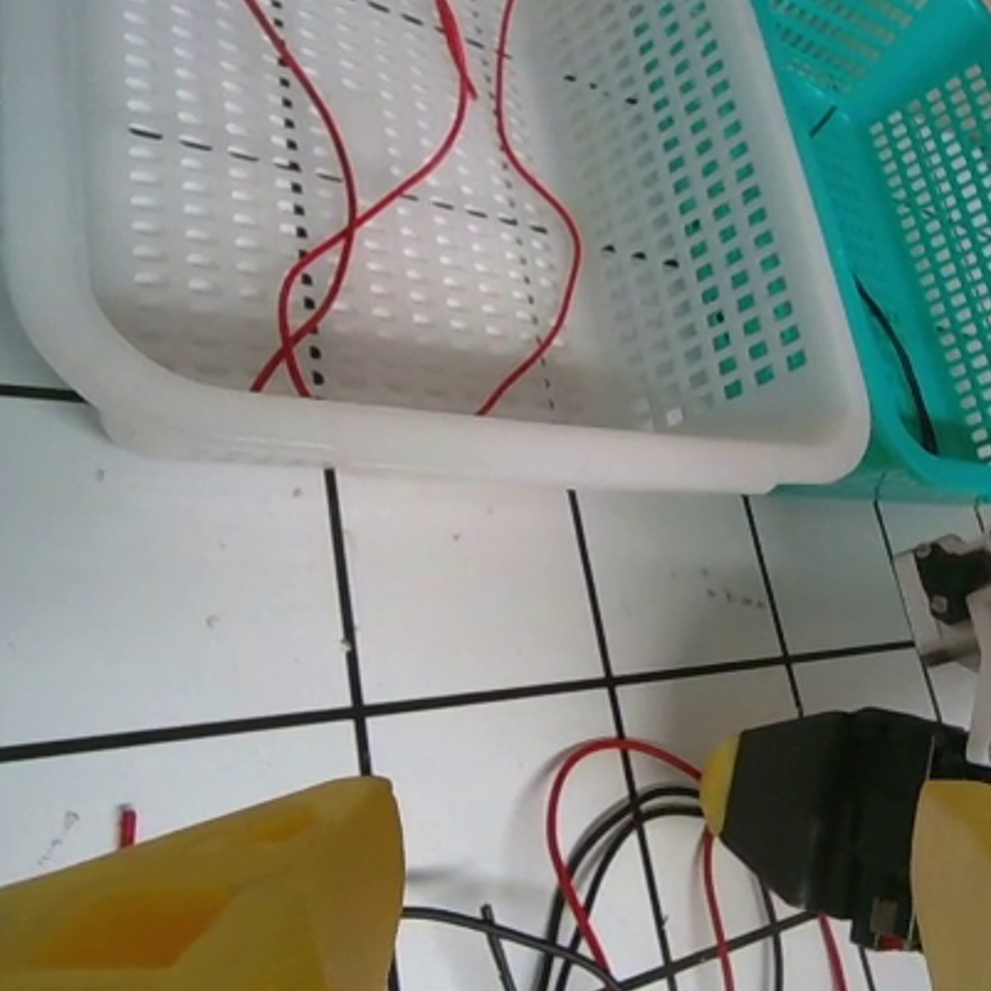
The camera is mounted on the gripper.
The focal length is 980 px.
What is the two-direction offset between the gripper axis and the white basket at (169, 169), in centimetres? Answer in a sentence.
Depth aside, aligning with the white basket needs a move of 16.0 cm to the left and 1.8 cm up.
